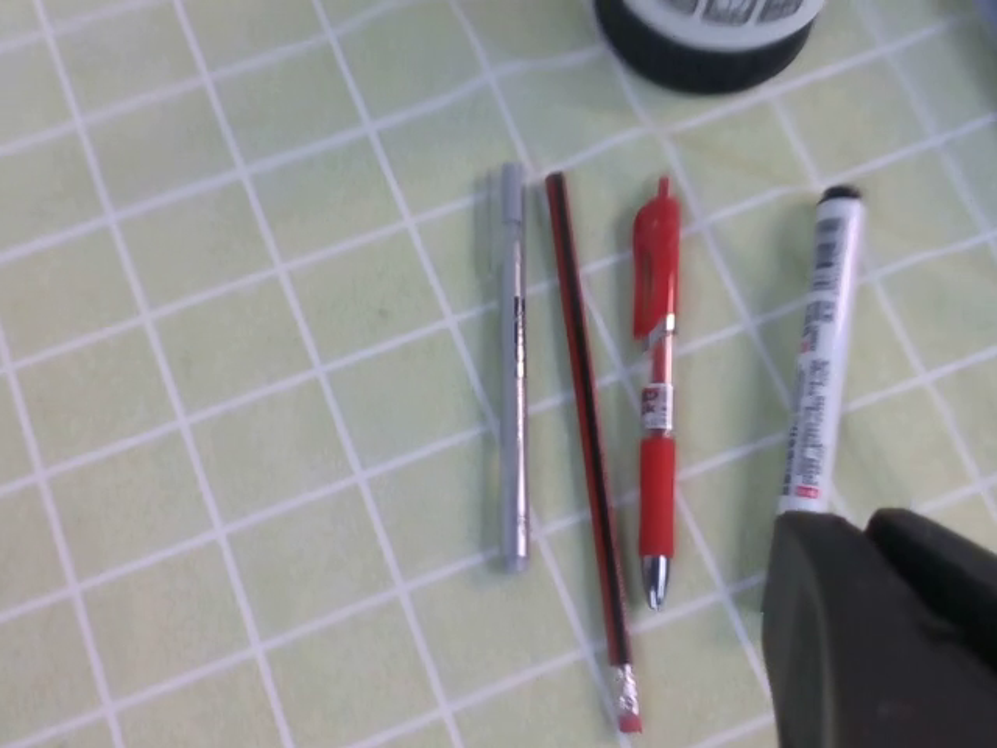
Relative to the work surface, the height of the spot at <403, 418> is 0.00m.
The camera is 0.31m above the work surface.
